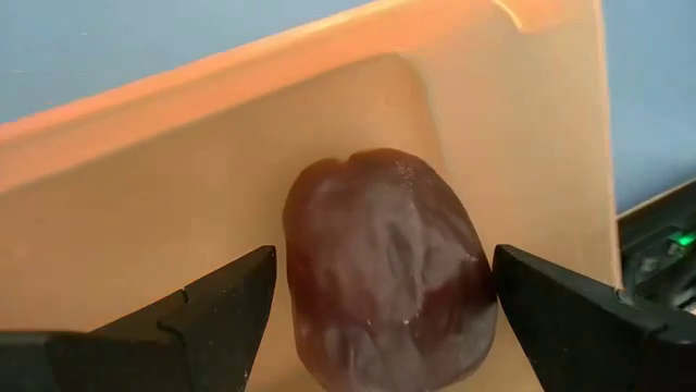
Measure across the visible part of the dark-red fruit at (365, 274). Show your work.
True size ≈ 5.8 cm
Endpoints: (288, 284), (486, 260)
Size in the image = √((486 - 288)² + (284 - 260)²) = 199 px
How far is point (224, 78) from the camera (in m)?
0.131
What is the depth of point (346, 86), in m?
0.144
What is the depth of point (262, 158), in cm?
14.0
